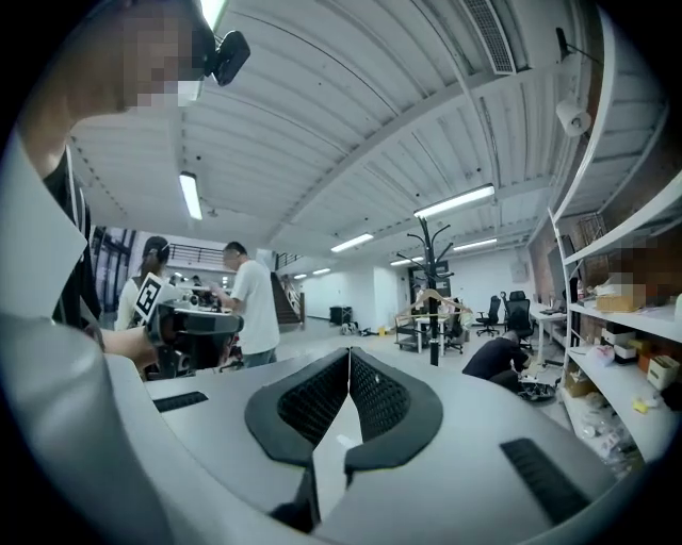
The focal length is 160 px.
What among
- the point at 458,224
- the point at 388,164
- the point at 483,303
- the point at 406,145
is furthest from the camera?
the point at 483,303

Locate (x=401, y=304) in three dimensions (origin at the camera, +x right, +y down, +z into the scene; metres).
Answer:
(1.886, 1.163, 5.273)

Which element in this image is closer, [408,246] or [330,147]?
[330,147]

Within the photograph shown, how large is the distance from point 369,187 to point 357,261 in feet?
10.787

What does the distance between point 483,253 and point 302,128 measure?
5.956 m

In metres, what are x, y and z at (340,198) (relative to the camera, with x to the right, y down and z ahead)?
(-0.092, -1.202, 2.521)

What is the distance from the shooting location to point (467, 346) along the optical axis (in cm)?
292.2

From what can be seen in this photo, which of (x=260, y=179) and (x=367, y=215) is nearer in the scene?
(x=260, y=179)

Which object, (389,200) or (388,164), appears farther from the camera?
(389,200)

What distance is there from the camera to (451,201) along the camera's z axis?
6.093 feet

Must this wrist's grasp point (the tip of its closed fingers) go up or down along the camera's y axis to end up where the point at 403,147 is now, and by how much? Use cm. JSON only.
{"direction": "up", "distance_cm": 145.5}

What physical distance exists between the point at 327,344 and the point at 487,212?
5.083m

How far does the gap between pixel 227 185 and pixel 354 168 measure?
1.937 metres

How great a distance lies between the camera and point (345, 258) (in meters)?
5.498

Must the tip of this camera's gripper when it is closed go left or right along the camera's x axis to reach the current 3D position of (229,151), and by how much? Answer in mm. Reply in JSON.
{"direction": "left", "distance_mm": 1360}

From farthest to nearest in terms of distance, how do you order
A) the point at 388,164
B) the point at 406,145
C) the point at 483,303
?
1. the point at 483,303
2. the point at 388,164
3. the point at 406,145

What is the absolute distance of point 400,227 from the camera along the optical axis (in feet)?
11.140

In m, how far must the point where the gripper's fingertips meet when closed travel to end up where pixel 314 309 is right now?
6.654

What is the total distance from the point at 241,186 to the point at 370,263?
13.209 ft

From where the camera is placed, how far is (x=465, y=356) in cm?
249.0

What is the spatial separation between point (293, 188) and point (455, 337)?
4316 millimetres

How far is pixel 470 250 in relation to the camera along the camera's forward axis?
4.543m

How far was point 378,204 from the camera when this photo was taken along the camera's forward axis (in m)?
2.713

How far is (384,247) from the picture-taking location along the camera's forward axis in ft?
15.866

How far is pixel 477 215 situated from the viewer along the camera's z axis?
2.807 metres

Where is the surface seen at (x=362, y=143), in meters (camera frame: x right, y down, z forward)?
(0.179, -1.372, 1.450)

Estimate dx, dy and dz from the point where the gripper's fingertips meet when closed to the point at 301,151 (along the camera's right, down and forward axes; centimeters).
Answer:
(-51.3, -143.6, 146.6)
